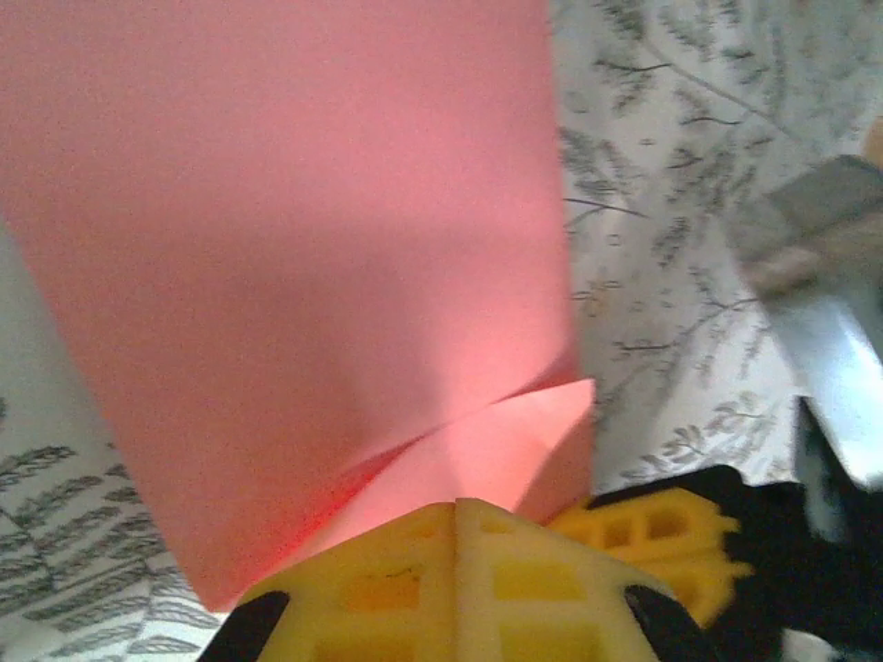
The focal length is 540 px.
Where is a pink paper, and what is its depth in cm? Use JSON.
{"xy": [283, 210], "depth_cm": 9.0}
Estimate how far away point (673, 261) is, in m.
0.161
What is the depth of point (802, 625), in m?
0.087
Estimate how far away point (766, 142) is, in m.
0.179
